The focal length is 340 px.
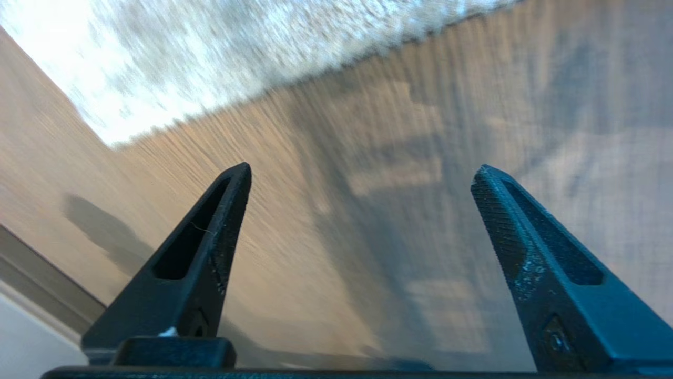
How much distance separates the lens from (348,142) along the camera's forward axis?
22.5 cm

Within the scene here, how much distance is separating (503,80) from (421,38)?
4.6cm

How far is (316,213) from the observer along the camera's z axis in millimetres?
282

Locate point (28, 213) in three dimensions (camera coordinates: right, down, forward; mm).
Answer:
(-452, 30, 490)

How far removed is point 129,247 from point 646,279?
0.534m

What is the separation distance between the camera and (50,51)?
10.01 inches

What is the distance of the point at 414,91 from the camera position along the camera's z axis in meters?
0.188

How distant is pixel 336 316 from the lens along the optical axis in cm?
38.4

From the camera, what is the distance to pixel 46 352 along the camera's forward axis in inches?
22.57

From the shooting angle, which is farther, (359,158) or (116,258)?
(116,258)

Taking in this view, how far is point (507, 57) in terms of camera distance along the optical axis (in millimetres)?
161

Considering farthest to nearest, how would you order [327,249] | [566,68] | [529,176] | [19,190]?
[19,190] > [327,249] > [529,176] > [566,68]

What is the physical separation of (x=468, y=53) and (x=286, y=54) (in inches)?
3.85

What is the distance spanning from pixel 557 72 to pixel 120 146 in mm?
344

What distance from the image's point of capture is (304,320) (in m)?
0.419

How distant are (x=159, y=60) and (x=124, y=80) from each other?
45 millimetres

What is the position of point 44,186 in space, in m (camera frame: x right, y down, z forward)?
(-0.365, -0.009, 0.418)

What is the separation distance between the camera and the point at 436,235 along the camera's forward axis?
25.3cm

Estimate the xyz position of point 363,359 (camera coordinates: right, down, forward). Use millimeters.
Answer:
(32, 213, 434)

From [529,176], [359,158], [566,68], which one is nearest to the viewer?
[566,68]

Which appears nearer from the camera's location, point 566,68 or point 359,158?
point 566,68

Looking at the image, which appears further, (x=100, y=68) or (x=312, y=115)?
(x=100, y=68)

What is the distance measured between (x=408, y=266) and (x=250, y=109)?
17.8 centimetres
